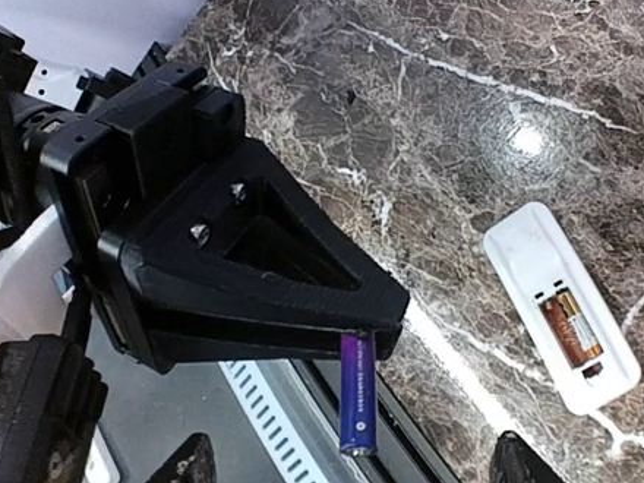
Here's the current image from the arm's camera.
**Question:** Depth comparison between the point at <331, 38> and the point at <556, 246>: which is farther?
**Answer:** The point at <331, 38>

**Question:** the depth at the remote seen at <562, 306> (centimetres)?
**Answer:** ~26.9 cm

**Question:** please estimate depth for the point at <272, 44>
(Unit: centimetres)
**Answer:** ~50.1 cm

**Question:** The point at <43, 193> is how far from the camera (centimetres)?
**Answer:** ~15.7 cm

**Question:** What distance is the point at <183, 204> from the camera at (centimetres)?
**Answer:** ~14.9 cm

